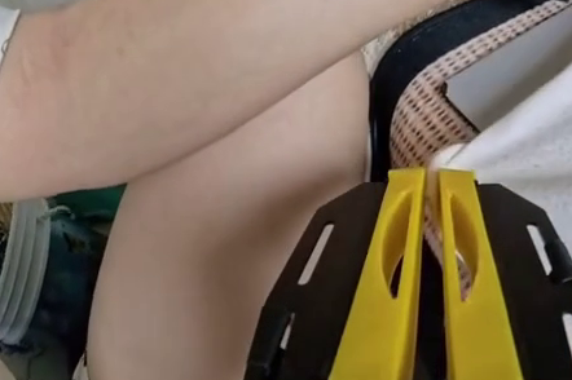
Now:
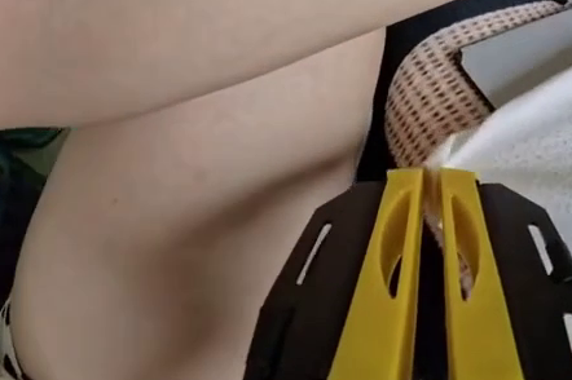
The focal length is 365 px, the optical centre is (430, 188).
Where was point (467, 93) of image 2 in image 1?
[456, 122]
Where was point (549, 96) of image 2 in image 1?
[534, 106]
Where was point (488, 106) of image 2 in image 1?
[474, 129]
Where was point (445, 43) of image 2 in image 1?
[433, 78]
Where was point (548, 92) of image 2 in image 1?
[532, 102]
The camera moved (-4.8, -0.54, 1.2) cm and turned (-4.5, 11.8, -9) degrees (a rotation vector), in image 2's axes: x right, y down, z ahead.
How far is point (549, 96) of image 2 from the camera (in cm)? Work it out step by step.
Same point in image 1: (534, 106)
Lens distortion: too large to triangulate
Depth by eye ≈ 22.8 cm
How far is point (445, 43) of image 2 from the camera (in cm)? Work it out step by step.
Same point in image 1: (433, 78)
Lens distortion: too large to triangulate
Depth by eye ≈ 27.2 cm
